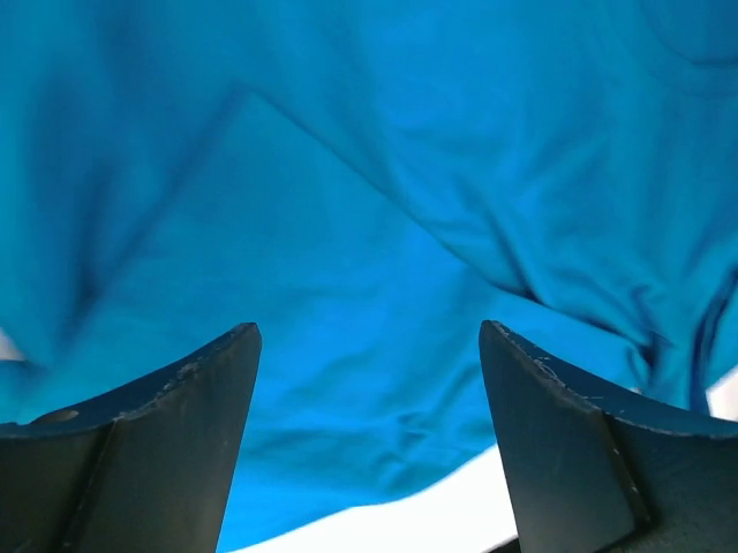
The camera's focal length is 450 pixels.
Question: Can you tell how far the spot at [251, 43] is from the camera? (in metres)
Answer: 0.172m

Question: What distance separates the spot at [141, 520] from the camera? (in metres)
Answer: 0.076m

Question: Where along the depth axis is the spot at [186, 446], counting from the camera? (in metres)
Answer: 0.093m

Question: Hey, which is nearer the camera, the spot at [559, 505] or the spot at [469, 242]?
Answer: The spot at [559, 505]

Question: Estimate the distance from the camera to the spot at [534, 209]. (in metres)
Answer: 0.237m

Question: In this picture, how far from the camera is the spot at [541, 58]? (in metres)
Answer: 0.209m

